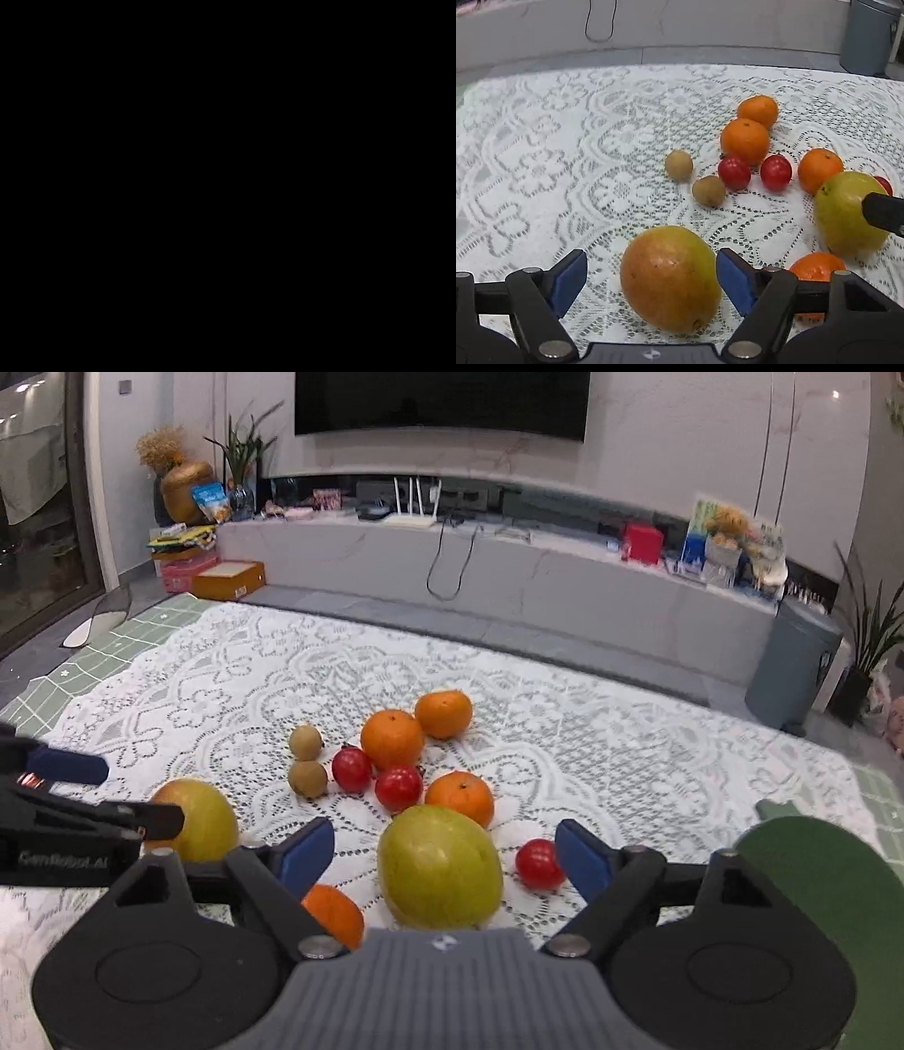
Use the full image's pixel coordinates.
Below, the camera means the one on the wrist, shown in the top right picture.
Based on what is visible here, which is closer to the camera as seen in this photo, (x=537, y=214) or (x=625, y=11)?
(x=537, y=214)

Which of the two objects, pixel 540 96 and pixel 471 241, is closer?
pixel 471 241

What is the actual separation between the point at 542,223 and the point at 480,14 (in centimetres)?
155.0

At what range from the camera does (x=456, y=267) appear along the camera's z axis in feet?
0.742

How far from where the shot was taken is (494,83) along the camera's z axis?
44.7cm

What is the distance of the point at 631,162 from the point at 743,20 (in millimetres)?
1328

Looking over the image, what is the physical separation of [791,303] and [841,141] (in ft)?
1.036

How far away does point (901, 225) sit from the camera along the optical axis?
118 millimetres

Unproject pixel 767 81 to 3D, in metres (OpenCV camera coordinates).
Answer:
(0.126, -0.142, 0.432)

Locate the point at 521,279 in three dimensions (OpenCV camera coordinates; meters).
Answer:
(-0.049, 0.031, 0.088)

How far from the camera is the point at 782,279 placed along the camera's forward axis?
95mm

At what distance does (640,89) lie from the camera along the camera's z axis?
1.357 ft

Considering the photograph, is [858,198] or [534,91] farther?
[534,91]

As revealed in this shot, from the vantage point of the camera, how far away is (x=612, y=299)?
22.0 cm

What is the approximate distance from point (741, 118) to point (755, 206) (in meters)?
0.089

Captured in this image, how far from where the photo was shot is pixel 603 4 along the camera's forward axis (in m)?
1.275

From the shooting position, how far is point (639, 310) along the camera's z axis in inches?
7.20
